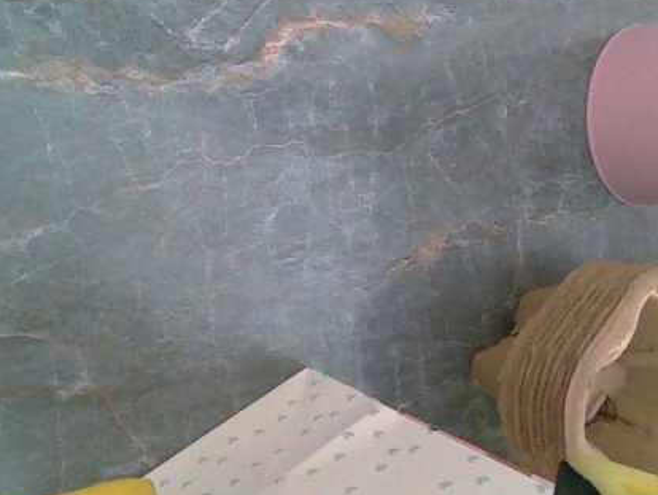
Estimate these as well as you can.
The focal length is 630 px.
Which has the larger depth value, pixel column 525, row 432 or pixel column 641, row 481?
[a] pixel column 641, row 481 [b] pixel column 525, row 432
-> b
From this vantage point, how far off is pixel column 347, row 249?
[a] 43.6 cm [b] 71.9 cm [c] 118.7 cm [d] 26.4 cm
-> d
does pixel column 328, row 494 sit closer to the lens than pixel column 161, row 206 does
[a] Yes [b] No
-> a
